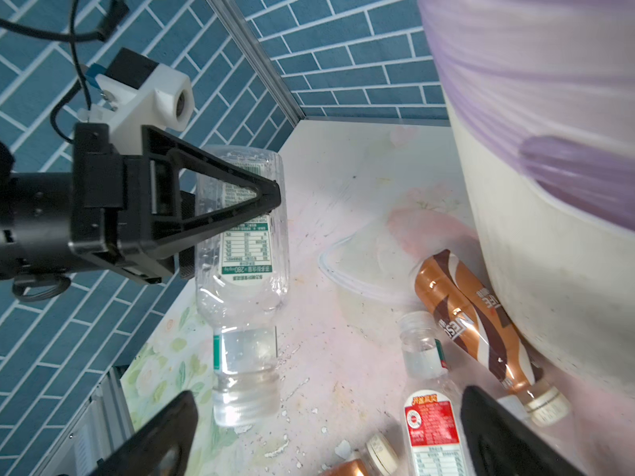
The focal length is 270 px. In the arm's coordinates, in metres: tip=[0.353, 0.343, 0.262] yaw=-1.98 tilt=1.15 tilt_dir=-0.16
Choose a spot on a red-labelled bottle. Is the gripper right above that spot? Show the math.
Red-labelled bottle: at (429, 429)
Spot straight below the gripper: (431, 431)
Error right in the picture ≈ -0.002 m
Error up in the picture ≈ 0.001 m
Picture right, in the arm's axes = (cos(yaw), sin(yaw)) = (cos(-1.98), sin(-1.98)) = (-0.398, -0.917)
Picture up, in the arm's axes = (-sin(yaw), cos(yaw)) = (0.917, -0.398)
Move = error right × picture right + error up × picture up = -0.002 × (-0.398, -0.917) + 0.001 × (0.917, -0.398) = (0.002, 0.001) m
Target = tip + move = (0.353, 0.343) + (0.002, 0.001) = (0.355, 0.344) m
Length of the move = √(0.002² + 0.001²) = 0.002 m
Lined up (within 0.02 m)? 0.002 < 0.02, so yes
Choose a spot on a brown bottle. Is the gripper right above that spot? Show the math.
Brown bottle: at (470, 314)
Spot straight below the gripper: (431, 431)
Error right in the picture ≈ 0.057 m
Error up in the picture ≈ 0.087 m
Picture right, in the arm's axes = (cos(yaw), sin(yaw)) = (cos(-1.98), sin(-1.98)) = (-0.398, -0.917)
Picture up, in the arm's axes = (-sin(yaw), cos(yaw)) = (0.917, -0.398)
Move = error right × picture right + error up × picture up = 0.057 × (-0.398, -0.917) + 0.087 × (0.917, -0.398) = (0.057, -0.087) m
Target = tip + move = (0.353, 0.343) + (0.057, -0.087) = (0.410, 0.256) m
Length of the move = √(0.057² + (-0.087)²) = 0.104 m
Lined up (within 0.02 m)? 0.104 ≥ 0.02, so no
